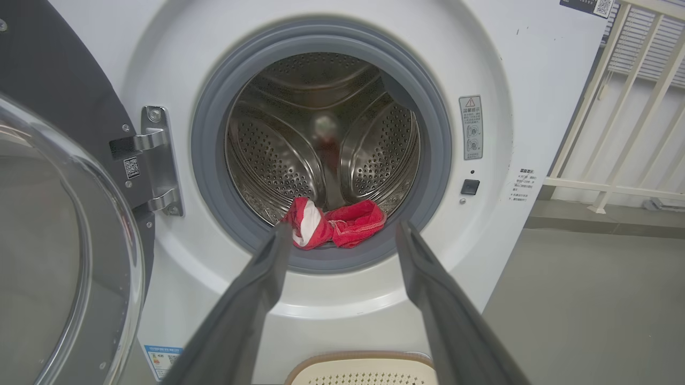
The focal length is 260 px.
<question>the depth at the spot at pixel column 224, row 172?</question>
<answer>about 35.9 centimeters</answer>
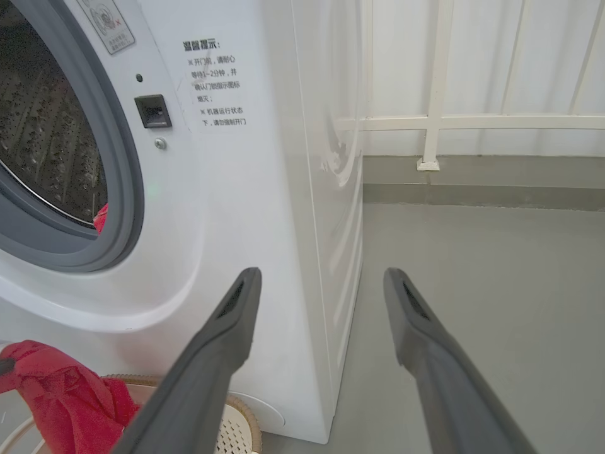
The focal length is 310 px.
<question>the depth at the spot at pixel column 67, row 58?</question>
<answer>about 21.9 centimeters</answer>
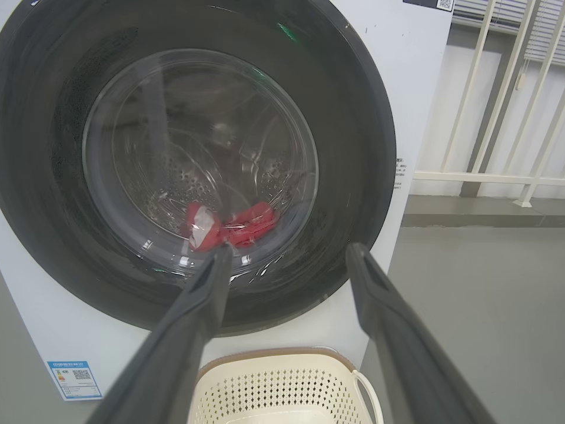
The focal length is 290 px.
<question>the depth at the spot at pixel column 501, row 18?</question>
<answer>about 119.2 centimeters</answer>
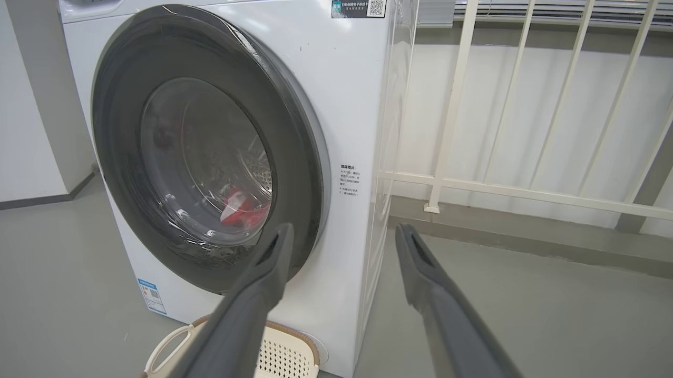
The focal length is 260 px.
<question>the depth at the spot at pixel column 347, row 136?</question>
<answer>about 36.9 centimeters</answer>
